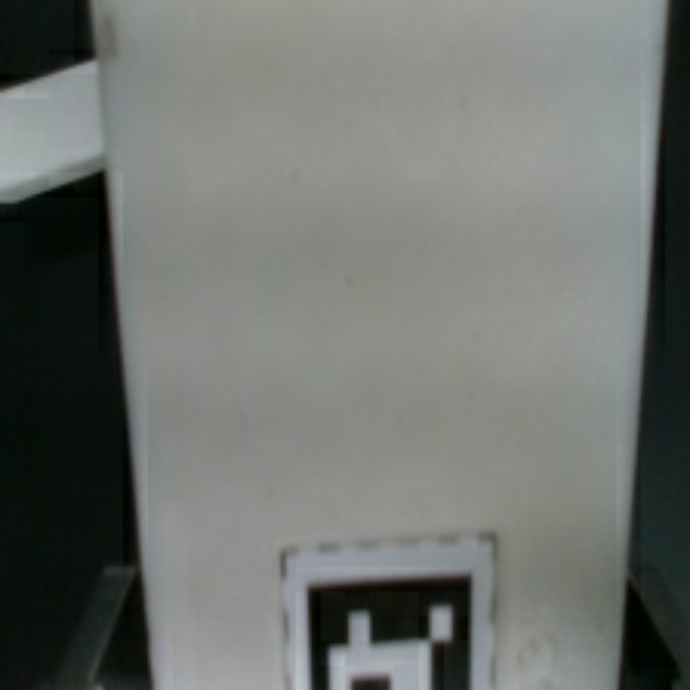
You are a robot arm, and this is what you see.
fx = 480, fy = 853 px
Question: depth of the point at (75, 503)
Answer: 230 mm

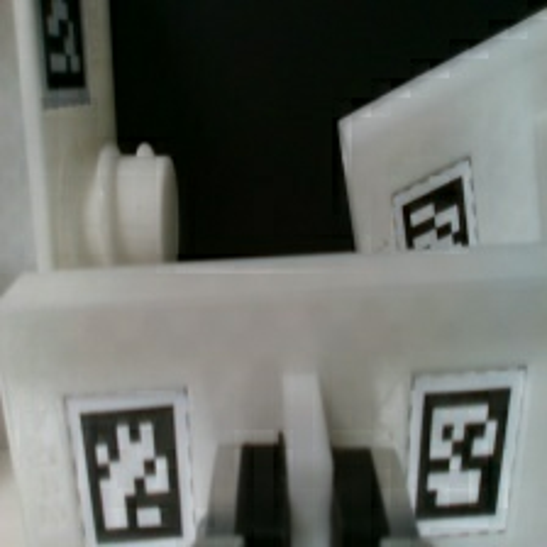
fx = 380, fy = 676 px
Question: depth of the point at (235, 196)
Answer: 139 mm

